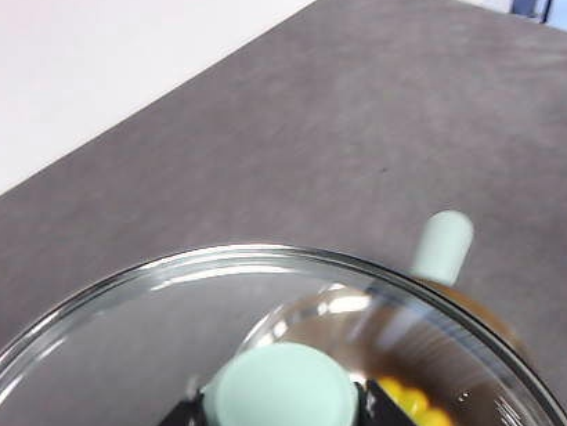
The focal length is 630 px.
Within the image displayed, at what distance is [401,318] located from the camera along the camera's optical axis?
0.180 m

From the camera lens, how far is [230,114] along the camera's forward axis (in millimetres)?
726

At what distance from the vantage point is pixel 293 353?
0.378 feet

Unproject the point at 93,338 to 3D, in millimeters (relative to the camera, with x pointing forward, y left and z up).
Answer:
(168, 51, -34)

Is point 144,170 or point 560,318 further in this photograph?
point 144,170

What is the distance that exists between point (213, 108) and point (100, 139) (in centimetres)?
13.2

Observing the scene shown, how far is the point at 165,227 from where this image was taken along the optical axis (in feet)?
1.956

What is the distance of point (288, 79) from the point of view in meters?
0.772

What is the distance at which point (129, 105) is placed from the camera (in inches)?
28.76

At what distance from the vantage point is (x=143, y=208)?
0.618m

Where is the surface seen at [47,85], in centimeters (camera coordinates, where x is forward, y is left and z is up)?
(63.3, 23.3, 12.6)

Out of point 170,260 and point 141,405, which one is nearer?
point 141,405

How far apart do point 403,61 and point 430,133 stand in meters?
0.147

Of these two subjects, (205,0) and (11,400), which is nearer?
(11,400)

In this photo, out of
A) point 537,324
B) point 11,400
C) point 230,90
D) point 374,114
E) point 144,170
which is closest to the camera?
point 11,400

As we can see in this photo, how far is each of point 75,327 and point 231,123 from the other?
0.559m

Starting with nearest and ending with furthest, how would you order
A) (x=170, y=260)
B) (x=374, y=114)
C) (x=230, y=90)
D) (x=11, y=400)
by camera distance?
(x=11, y=400), (x=170, y=260), (x=374, y=114), (x=230, y=90)

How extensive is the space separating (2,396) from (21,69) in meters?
0.515

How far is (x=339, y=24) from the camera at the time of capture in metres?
0.866

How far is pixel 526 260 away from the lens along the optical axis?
54.6 cm

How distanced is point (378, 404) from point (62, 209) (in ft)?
1.861

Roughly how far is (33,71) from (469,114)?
45.5 cm

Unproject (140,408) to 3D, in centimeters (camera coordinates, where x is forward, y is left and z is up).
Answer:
(16.0, 3.7, -5.1)
